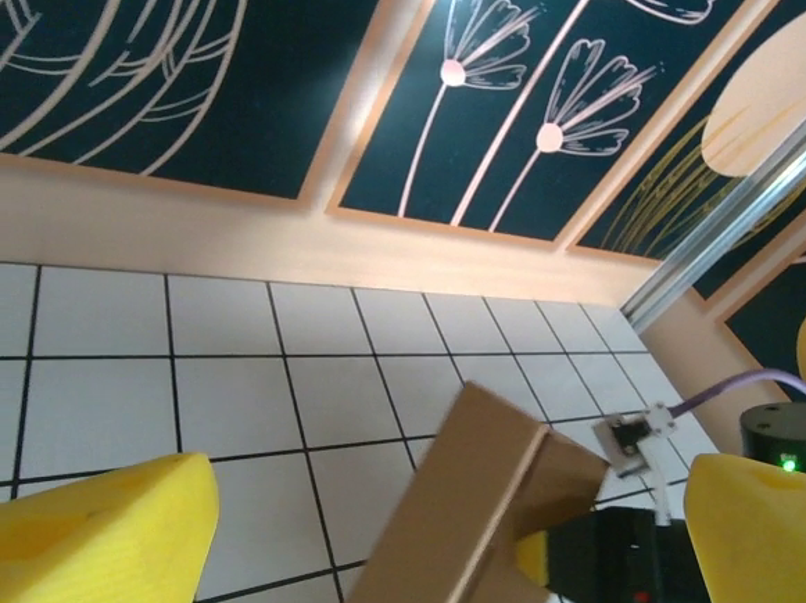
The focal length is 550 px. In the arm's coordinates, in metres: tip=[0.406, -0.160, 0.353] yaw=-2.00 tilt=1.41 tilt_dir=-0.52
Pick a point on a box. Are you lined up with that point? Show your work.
Box: at (497, 478)
Where the gripper would land if it went straight down: below the picture
Offset right in the picture ~ 0.094 m
Offset up in the picture ~ 0.099 m
Picture right, in the arm's axes = (cos(yaw), sin(yaw)) = (cos(-2.00), sin(-2.00)) = (-0.416, -0.909)
Picture up, in the arm's axes = (-sin(yaw), cos(yaw)) = (0.909, -0.416)
Move = offset right * picture right + offset up * picture up = 0.094 * (-0.416, -0.909) + 0.099 * (0.909, -0.416) = (0.051, -0.127) m
Target = tip + move = (0.406, -0.160) + (0.051, -0.127) = (0.457, -0.287) m
Distance to move = sqrt(0.051**2 + (-0.127)**2) = 0.137 m
Lined up (within 0.02 m)? 0.137 >= 0.02, so no
